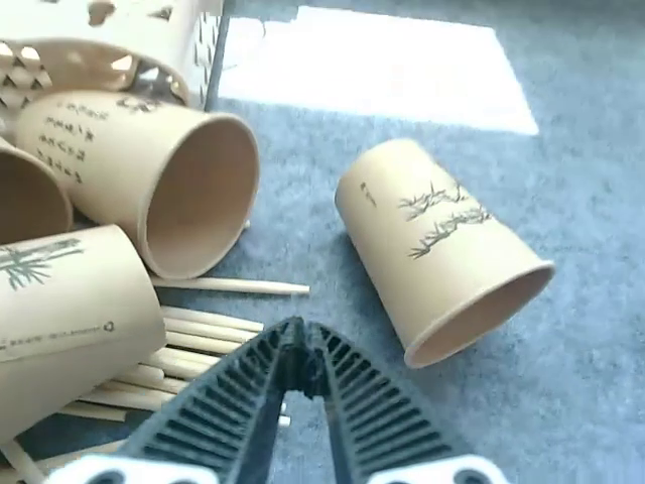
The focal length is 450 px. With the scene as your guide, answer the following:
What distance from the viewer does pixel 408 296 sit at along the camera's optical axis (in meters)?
0.183

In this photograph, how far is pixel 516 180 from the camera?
28.5 centimetres

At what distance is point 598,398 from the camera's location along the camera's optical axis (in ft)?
0.744

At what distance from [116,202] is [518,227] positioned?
214 millimetres

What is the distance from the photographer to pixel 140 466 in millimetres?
73

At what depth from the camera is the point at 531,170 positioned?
291 mm

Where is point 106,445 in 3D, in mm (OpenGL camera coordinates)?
(-92, -82, -184)

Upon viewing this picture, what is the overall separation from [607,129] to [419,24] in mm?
155

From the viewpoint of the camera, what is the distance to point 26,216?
0.631 feet

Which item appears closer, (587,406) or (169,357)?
(169,357)

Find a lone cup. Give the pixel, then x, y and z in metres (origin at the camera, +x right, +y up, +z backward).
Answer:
(443,247), at (0.043, -0.002, -0.179)

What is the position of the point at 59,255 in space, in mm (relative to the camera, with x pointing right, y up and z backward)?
(-92, -4, -153)

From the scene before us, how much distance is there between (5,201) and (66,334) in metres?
0.084

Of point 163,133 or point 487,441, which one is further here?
point 487,441

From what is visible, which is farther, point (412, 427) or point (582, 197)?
point (582, 197)

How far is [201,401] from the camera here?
3.61 inches

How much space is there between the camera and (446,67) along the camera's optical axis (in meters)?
0.326

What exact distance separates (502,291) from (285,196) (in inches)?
4.89
